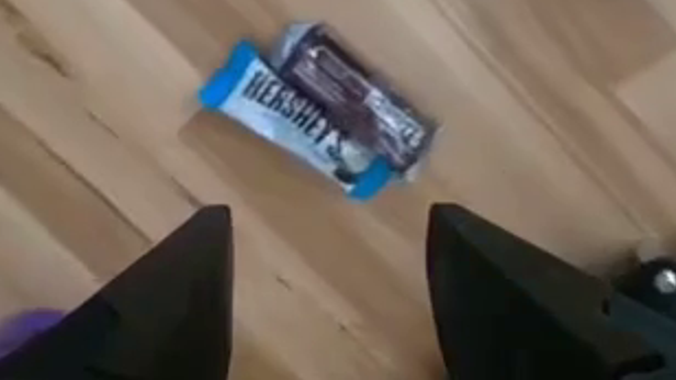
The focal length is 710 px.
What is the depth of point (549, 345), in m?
0.068
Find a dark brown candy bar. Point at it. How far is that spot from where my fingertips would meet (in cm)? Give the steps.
Where the fingertips would meet: at (342, 233), depth ~ 10.9 cm
Dark brown candy bar: at (378, 119), depth ~ 30.9 cm
Forward = object depth - fingertip depth = 30.9 - 10.9 = 20.0 cm
Right of the fingertips ~ 3.5 cm
Down from the fingertips ~ -1.5 cm
Straight-line distance = sqrt(forward**2 + right**2 + down**2) = sqrt(20.0**2 + 3.5**2 + (-1.5)**2) = 20.4 cm
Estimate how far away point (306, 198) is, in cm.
34.9
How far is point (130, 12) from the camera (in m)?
0.328
